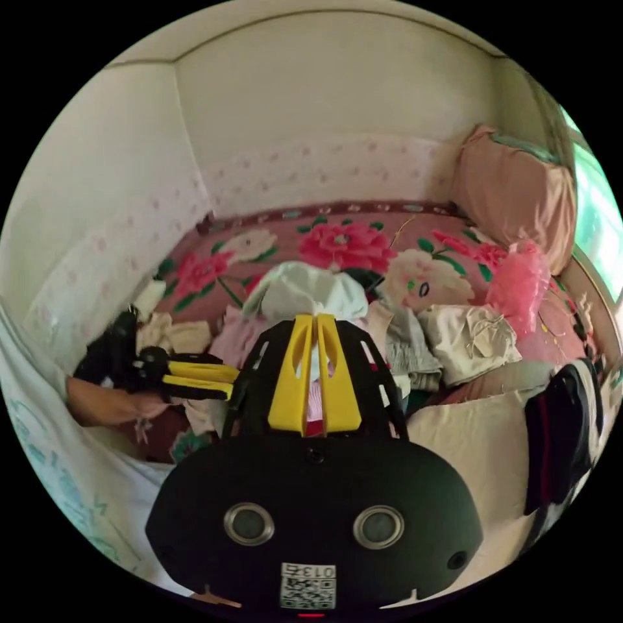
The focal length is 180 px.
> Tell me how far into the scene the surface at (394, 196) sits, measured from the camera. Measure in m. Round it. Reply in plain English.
About 1.3 m.
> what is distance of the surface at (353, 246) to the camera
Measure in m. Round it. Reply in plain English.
Roughly 0.9 m.
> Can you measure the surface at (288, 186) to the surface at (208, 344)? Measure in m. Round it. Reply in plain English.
My estimate is 1.4 m.
